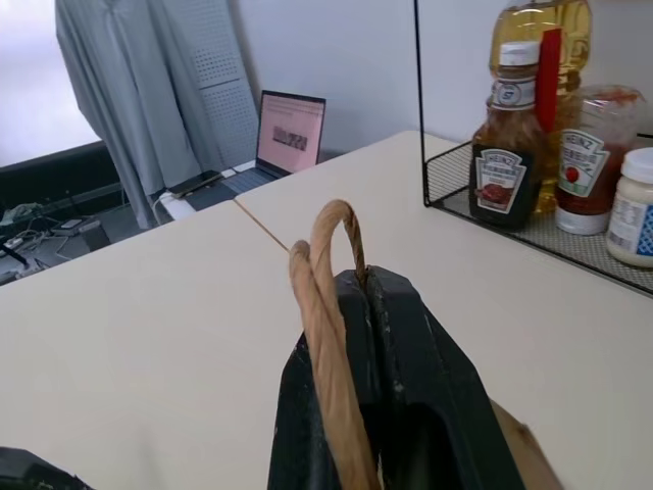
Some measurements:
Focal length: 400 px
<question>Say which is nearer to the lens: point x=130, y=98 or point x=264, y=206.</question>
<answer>Point x=264, y=206.</answer>
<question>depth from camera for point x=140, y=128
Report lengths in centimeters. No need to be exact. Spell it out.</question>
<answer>One hundred twenty-seven centimetres.</answer>
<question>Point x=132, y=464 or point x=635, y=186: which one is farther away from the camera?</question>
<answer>Point x=635, y=186.</answer>
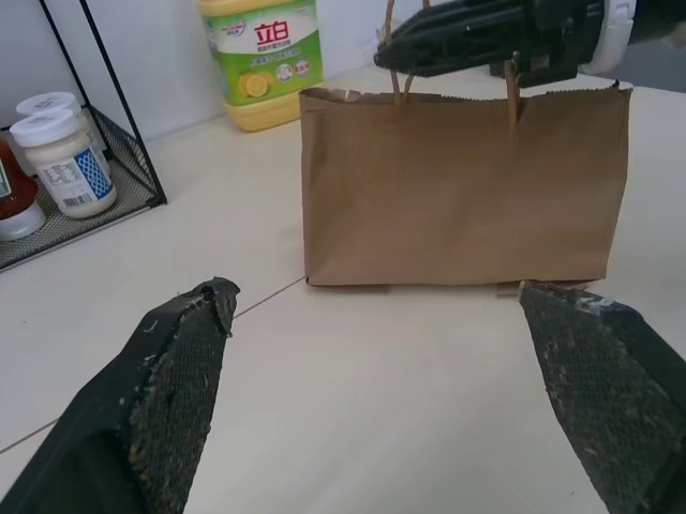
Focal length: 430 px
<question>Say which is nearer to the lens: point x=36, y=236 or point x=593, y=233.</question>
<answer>Point x=593, y=233.</answer>
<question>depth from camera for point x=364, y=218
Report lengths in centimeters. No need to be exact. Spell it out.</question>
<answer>Twenty-eight centimetres.</answer>
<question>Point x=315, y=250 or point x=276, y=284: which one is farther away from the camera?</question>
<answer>Point x=276, y=284.</answer>
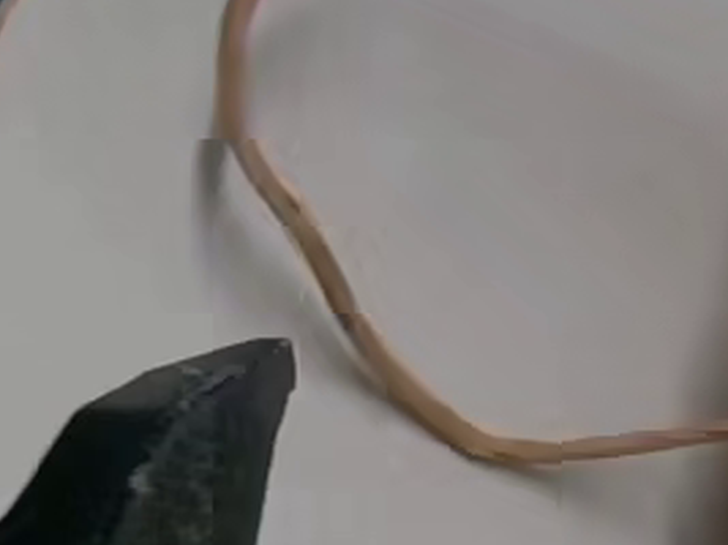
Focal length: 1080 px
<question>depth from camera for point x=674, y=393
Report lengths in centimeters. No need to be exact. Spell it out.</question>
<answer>Seventeen centimetres.</answer>
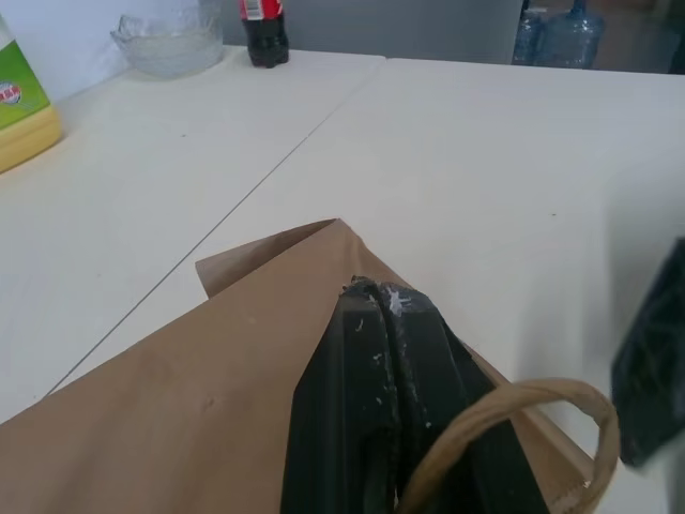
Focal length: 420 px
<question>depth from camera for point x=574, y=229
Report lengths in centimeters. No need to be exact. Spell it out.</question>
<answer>Thirty-one centimetres.</answer>
